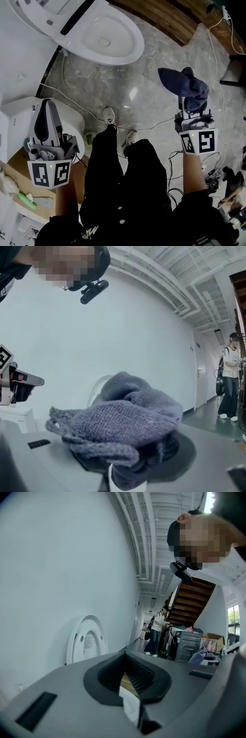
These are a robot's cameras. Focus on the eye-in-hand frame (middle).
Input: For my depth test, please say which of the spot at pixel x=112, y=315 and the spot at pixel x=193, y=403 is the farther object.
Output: spot at pixel x=193, y=403
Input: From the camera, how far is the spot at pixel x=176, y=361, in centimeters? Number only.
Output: 134.0
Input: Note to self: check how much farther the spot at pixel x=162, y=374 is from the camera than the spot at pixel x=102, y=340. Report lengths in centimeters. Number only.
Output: 29.2
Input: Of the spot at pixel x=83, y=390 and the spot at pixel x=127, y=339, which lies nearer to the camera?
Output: spot at pixel x=83, y=390
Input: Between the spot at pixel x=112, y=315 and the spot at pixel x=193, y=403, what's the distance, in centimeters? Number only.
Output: 227.2
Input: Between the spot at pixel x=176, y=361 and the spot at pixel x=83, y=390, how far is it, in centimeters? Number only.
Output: 144.7
